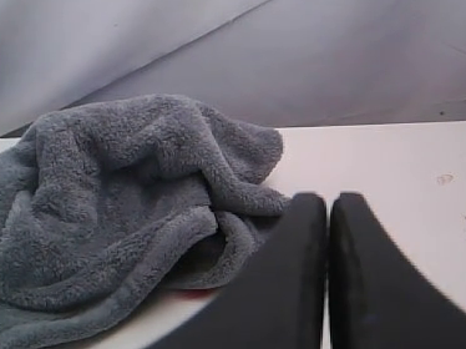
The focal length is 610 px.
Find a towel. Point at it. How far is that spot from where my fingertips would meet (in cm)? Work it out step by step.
Where the fingertips would meet: pixel (326, 270), depth: about 12.0 cm
Towel: pixel (66, 228), depth: about 44.2 cm
Ahead = object depth - fingertip depth = 44.2 - 12.0 = 32.2 cm
Right of the fingertips: about -18.2 cm
Down from the fingertips: about 6.0 cm
Straight-line distance = sqrt(ahead^2 + right^2 + down^2) = sqrt(32.2^2 + (-18.2)^2 + 6.0^2) = 37.5 cm
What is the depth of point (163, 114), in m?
0.48
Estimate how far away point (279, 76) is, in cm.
100.1
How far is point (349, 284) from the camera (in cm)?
8.3
